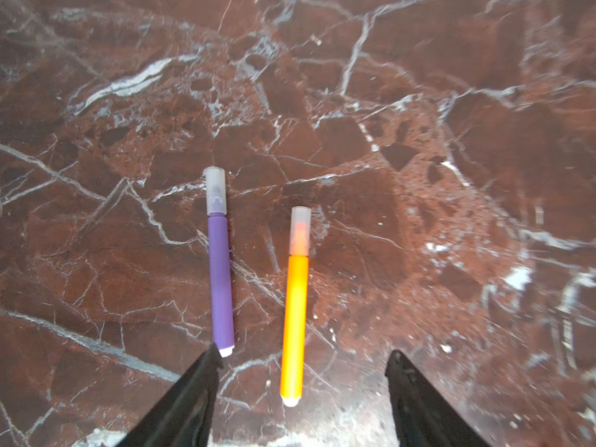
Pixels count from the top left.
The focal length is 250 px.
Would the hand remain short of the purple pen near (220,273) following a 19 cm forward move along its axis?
No.
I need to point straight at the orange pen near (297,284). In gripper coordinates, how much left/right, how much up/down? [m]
Left by 0.004 m / down by 0.035 m.
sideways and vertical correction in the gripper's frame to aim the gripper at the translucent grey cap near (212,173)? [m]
Left by 0.073 m / up by 0.029 m.
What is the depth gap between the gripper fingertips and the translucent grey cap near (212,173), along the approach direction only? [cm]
Around 13.6 cm.
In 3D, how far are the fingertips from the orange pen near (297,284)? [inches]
Around 3.6 in.
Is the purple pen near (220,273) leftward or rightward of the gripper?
Left.
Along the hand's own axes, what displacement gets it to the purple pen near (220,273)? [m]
Left by 0.062 m / down by 0.031 m / forward by 0.091 m.
